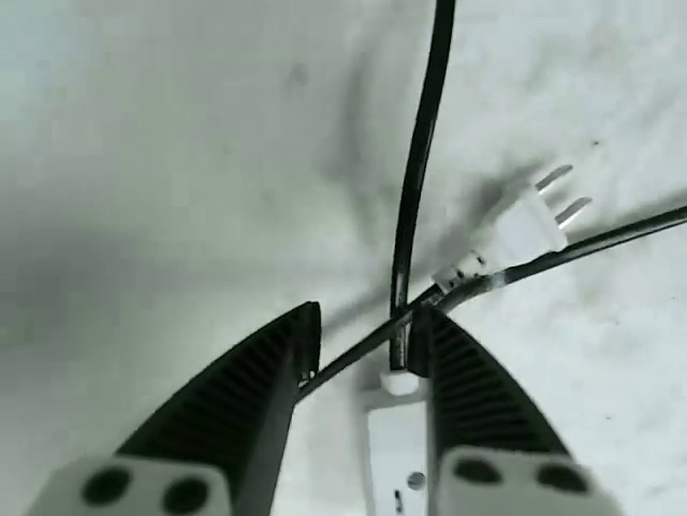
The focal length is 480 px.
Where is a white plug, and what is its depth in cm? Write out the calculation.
Location: (519, 230)
Opposite edges: (498, 202), (520, 262)
Apparent size = √((520 − 498)² + (262 − 202)²) = 64 px
Physical size ≈ 2.0 cm
Distance from the camera = focal length × physical size ÷ apparent size = 480 × 2.0 ÷ 64 = 15.0 cm
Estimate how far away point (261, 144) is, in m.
0.140
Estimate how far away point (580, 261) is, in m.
0.158
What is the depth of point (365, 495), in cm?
16.3
